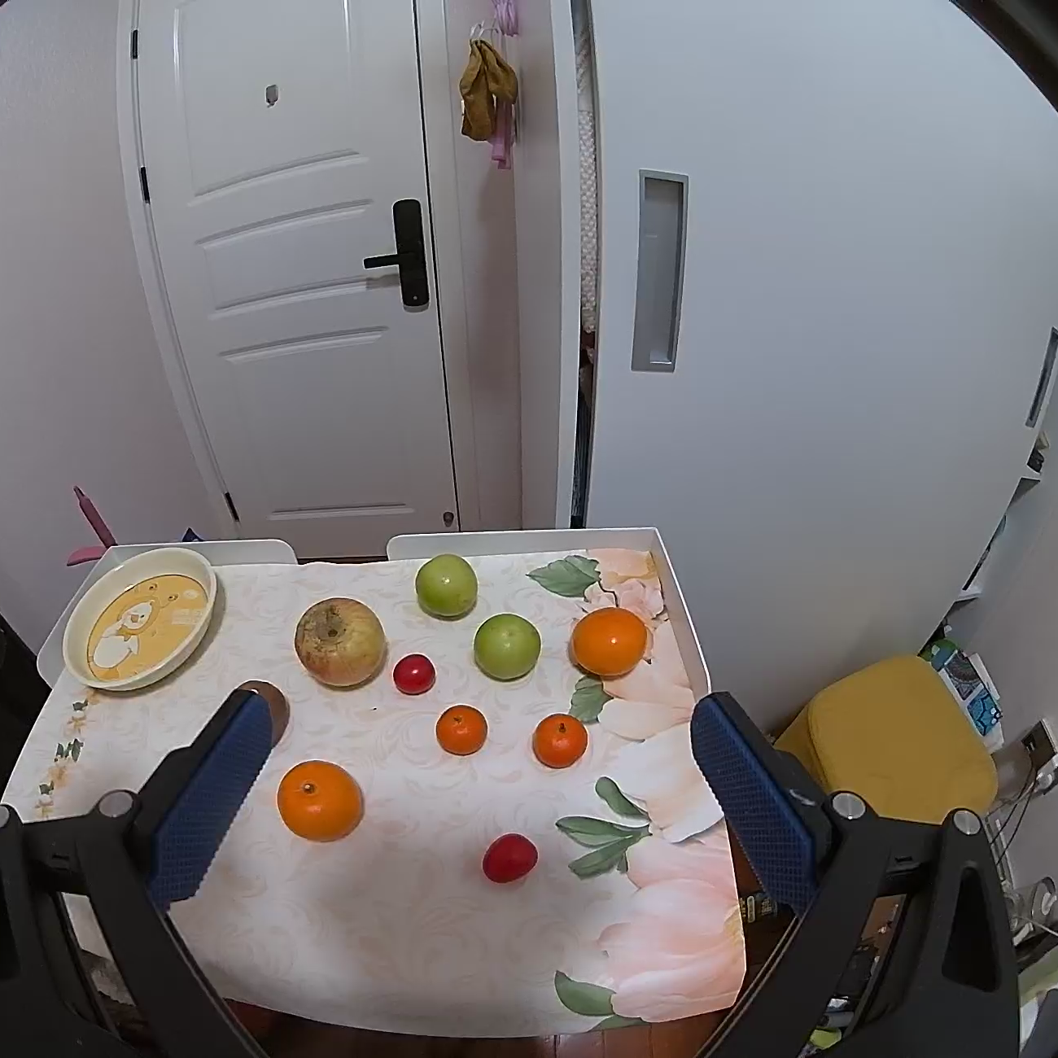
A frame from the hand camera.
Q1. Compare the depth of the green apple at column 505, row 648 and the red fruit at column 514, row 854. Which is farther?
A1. The green apple.

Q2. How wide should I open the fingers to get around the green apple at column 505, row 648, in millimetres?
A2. Approx. 51 millimetres.

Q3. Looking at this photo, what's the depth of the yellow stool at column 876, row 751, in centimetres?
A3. Approx. 57.0 centimetres.

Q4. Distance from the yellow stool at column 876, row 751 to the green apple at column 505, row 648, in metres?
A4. Approx. 0.704 metres.

